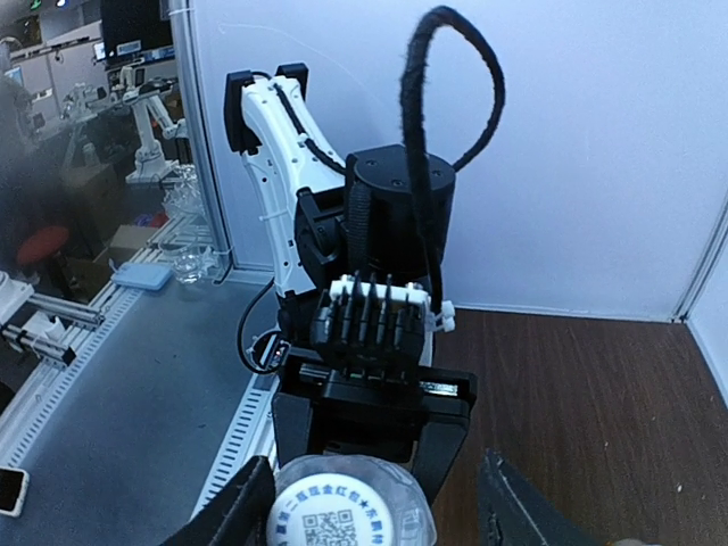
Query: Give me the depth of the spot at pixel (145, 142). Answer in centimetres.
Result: 109.7cm from the camera.
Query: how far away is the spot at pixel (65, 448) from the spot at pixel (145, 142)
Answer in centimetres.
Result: Estimated: 101.5cm.
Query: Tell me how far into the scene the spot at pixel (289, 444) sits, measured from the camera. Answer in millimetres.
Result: It's about 157mm away.
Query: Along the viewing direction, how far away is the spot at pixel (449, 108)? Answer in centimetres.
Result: Looks like 53.7cm.
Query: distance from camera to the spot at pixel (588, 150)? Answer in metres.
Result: It's about 0.532m away.
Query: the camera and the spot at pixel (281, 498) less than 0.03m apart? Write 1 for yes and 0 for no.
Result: 0
